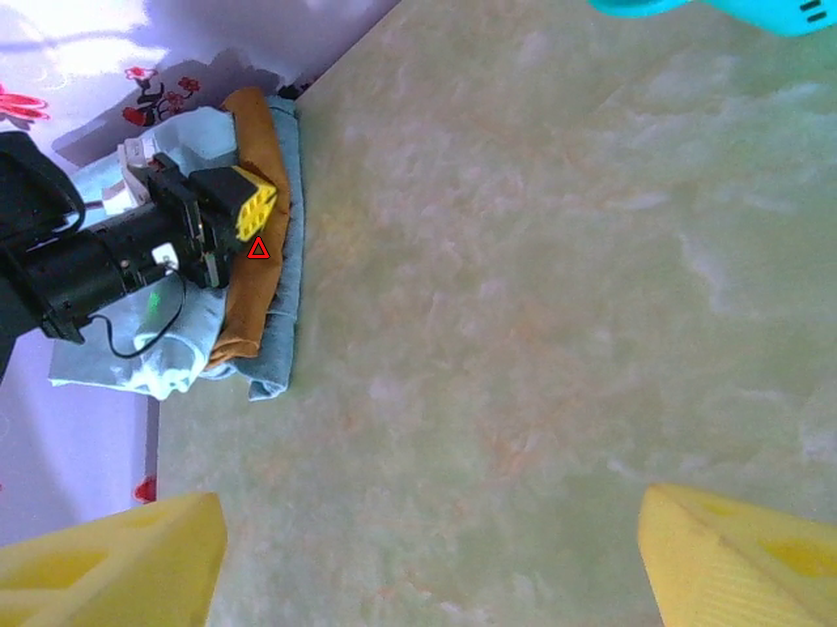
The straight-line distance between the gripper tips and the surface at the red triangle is 39.2 cm.
